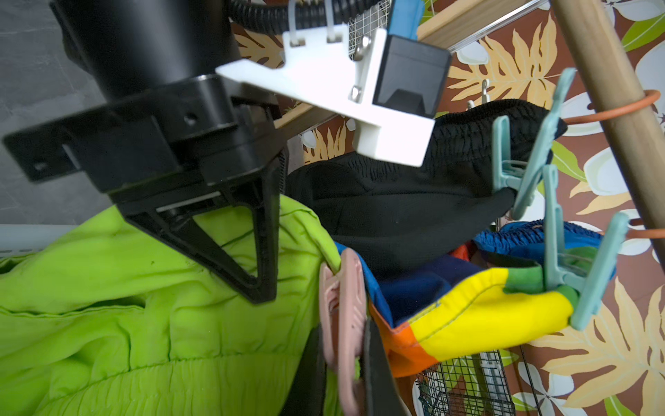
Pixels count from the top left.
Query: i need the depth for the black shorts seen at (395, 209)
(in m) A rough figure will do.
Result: Looks like 0.19 metres.
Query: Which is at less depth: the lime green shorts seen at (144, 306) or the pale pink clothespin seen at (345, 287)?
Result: The pale pink clothespin is nearer.
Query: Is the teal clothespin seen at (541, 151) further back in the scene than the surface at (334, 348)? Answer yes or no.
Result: Yes.
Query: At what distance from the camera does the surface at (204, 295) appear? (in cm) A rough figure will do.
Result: Roughly 13 centimetres.
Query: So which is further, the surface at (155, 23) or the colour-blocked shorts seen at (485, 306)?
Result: It would be the colour-blocked shorts seen at (485, 306).
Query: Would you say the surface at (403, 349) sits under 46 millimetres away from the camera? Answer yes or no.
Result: No.
